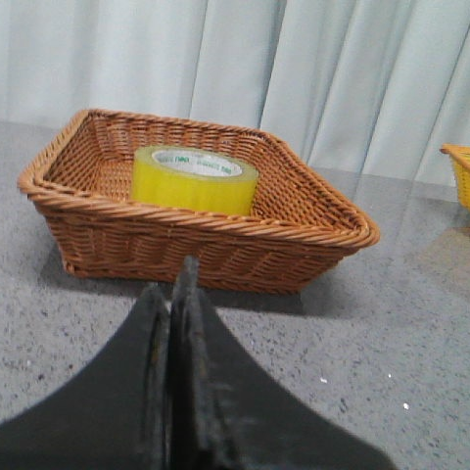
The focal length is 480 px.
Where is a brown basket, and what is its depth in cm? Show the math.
Location: (186, 246)
Opposite edges: (19, 187), (368, 216)
Size in the image = sqrt((368 - 19)**2 + (216 - 187)**2) = 350 px
Real size ~ 24.1 cm
Depth = focal length * real size / size in the image = 480 * 24.1 / 350 = 33.1 cm
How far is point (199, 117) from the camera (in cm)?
77.0
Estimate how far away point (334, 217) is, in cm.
37.0
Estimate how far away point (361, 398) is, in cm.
26.0
